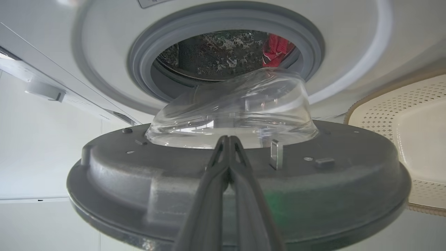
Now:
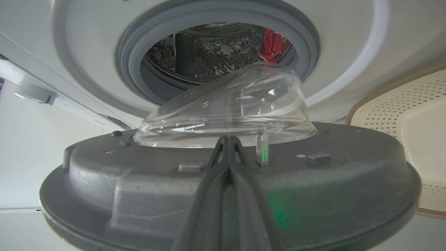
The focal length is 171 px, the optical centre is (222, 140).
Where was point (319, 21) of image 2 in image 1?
[326, 28]
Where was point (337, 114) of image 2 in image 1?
[335, 112]
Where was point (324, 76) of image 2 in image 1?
[326, 77]
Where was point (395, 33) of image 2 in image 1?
[397, 42]
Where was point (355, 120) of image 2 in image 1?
[353, 118]
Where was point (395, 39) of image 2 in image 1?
[397, 47]
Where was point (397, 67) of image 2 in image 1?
[397, 71]
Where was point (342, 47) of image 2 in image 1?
[346, 51]
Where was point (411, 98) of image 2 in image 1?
[407, 99]
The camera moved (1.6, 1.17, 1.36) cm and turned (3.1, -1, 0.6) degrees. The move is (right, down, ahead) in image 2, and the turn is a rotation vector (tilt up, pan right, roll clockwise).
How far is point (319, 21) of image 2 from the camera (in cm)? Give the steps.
Same point in image 1: (326, 28)
Lens distortion: too large to triangulate
Depth by eye ~ 19.0 cm
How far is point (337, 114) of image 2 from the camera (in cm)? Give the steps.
Same point in image 1: (335, 112)
Lens distortion: small
With the camera's turn undone = (335, 112) rotated by (-3.1, 1, -0.6) degrees = (338, 120)
Disparity in y = 120 - 114 = 6 px, too small to triangulate
Depth by eye ~ 43.6 cm
